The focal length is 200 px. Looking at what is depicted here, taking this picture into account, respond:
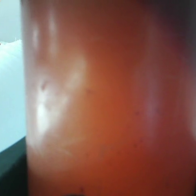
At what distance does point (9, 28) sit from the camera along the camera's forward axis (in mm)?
466

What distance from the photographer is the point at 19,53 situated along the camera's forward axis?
422 mm

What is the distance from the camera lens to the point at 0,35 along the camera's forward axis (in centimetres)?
45.8

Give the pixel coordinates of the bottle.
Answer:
(115, 101)

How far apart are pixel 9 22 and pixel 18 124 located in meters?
0.235

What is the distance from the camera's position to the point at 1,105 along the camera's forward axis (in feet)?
1.399

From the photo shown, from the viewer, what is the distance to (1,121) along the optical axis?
42.9 centimetres

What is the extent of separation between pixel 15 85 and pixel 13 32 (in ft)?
0.421

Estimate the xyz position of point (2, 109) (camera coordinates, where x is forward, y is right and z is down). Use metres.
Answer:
(0.427, -0.196, 0.023)

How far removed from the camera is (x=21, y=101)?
429 mm

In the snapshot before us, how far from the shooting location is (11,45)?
0.422 metres

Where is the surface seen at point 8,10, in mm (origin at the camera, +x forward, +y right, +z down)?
(475, -209, -205)

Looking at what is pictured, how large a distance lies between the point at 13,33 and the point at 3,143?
9.46 inches

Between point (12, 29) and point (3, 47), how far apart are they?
60mm

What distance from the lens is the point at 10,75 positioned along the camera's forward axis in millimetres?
424
